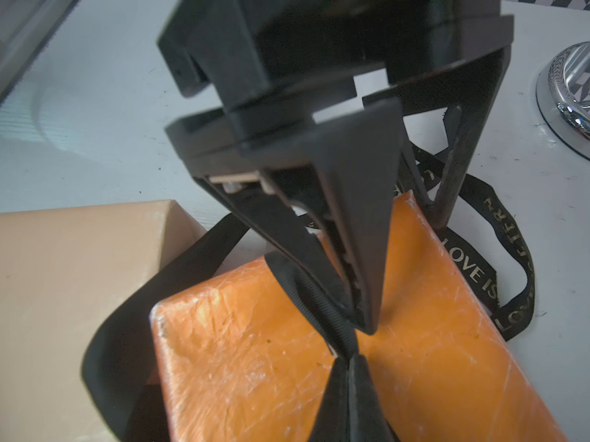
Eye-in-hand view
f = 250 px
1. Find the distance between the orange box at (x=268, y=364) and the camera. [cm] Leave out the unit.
8.9
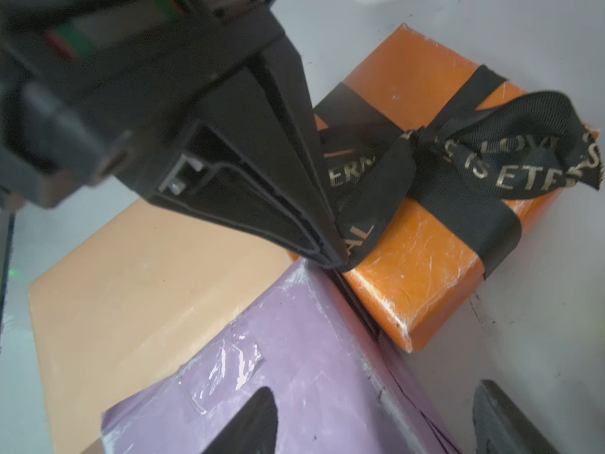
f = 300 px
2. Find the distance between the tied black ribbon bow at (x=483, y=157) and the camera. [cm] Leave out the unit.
13.3
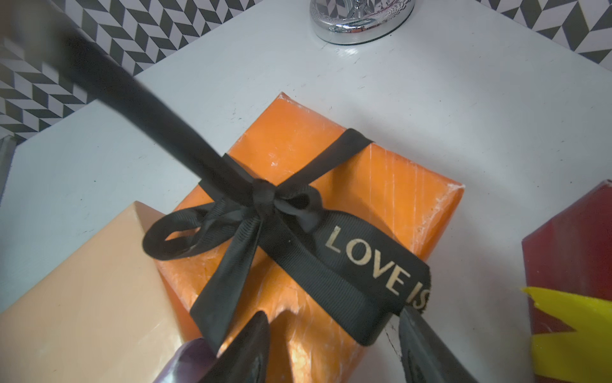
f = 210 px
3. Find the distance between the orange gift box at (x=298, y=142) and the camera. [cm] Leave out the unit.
14.1
